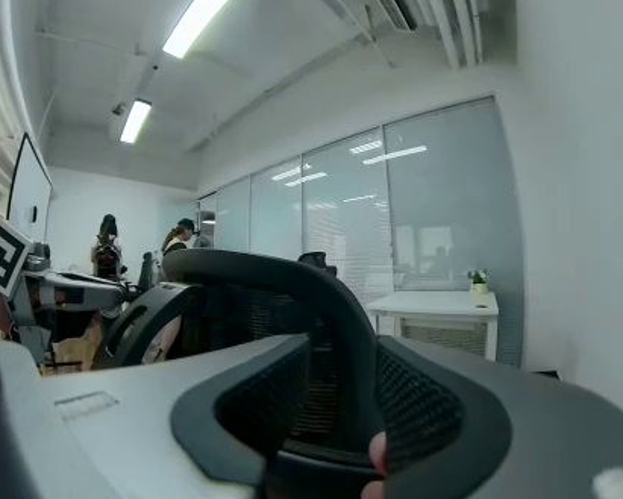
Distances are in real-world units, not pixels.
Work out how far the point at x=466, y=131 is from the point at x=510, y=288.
1.29 metres
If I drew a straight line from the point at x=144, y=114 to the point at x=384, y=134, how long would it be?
2.79 metres
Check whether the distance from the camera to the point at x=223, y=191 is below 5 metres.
Yep
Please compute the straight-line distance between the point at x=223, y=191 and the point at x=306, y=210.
2.03 metres
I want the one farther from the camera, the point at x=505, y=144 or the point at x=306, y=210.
The point at x=306, y=210
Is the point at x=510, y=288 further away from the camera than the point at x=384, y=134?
Nope
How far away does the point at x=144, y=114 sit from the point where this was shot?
2.23 metres
